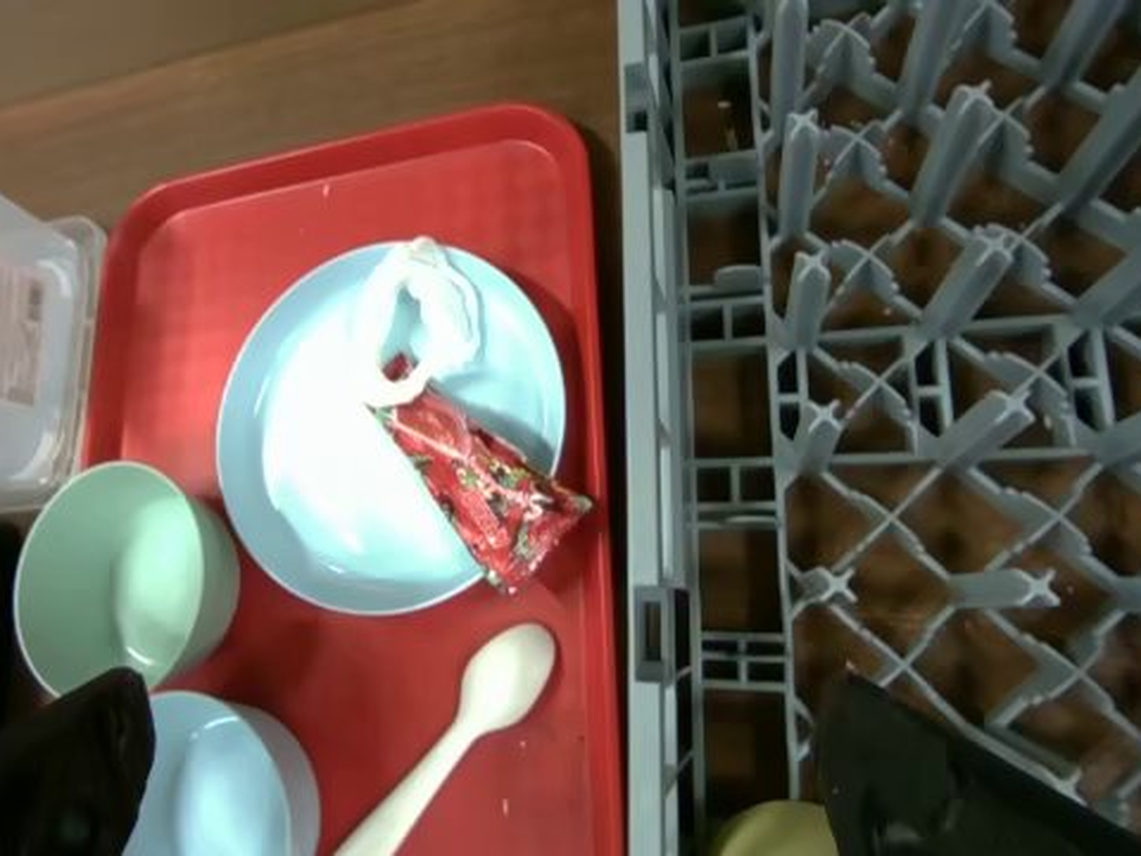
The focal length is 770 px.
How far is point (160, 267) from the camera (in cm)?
46.8
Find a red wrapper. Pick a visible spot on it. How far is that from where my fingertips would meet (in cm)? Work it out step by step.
Where the fingertips would meet: at (480, 709), depth ≈ 9.5 cm
Red wrapper: at (507, 507), depth ≈ 33.6 cm
Ahead = object depth - fingertip depth = 33.6 - 9.5 = 24.1 cm
Right of the fingertips ≈ 1.1 cm
Down from the fingertips ≈ 0.1 cm
Distance = sqrt(ahead^2 + right^2 + down^2) = sqrt(24.1^2 + 1.1^2 + 0.1^2) = 24.1 cm
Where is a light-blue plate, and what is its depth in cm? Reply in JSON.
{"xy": [343, 531], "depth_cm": 38.7}
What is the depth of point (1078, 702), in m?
0.273
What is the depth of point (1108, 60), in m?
0.315
